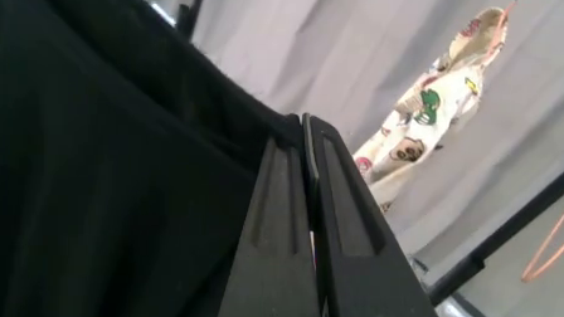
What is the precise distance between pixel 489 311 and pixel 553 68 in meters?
0.890

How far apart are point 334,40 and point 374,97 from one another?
27.4 cm

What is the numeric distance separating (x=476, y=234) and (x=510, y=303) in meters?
0.316

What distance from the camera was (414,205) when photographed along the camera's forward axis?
5.299ft

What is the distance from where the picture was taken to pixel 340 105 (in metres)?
1.670

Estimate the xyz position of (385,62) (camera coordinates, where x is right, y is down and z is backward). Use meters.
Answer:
(0.380, -0.354, -1.497)

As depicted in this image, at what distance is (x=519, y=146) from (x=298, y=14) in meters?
0.923

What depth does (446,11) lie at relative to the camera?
1318mm

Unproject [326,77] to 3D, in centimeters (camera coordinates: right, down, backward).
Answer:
(18.2, -33.4, -167.1)

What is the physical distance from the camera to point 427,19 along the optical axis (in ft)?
4.467

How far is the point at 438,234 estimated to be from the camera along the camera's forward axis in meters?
1.521

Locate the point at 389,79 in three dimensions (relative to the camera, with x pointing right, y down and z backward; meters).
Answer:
(0.396, -0.291, -1.510)

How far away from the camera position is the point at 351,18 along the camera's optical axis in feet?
4.978

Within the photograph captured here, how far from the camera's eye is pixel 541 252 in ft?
4.461

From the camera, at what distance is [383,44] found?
1.483 metres

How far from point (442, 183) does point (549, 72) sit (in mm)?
509

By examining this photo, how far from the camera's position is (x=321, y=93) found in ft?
5.602

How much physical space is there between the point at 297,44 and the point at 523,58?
0.814 metres
